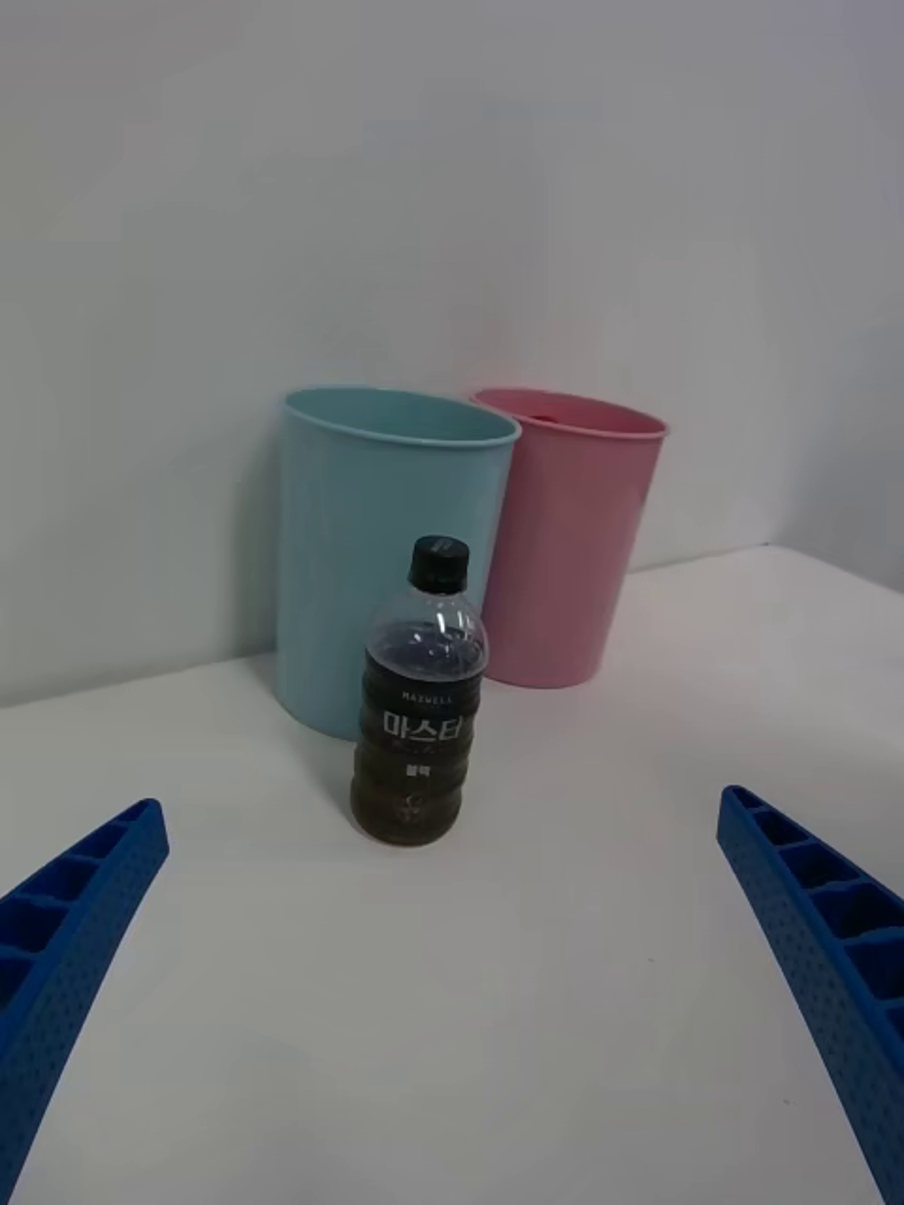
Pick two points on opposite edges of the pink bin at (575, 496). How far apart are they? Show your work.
Physical span ≈ 26.2 cm
Edge pixels: (571, 396), (571, 684)
Span in pixels = 684 - 396 = 288 px
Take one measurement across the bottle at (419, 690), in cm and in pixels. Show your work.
Physical span ≈ 6.5 cm
Edge pixels: (364, 680), (479, 701)
Span in pixels = √((479 - 364)² + (701 - 680)²) = 117 px
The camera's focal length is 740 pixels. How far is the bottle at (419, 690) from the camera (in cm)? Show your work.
Depth = focal length × physical span / span in pixels = 740 × 6.5 / 117 = 41.1 cm
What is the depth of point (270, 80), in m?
0.45
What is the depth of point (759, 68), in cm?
68.0
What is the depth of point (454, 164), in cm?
54.4
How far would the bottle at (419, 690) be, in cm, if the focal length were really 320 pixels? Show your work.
Depth = focal length × physical span / span in pixels = 320 × 6.5 / 117 = 17.8 cm
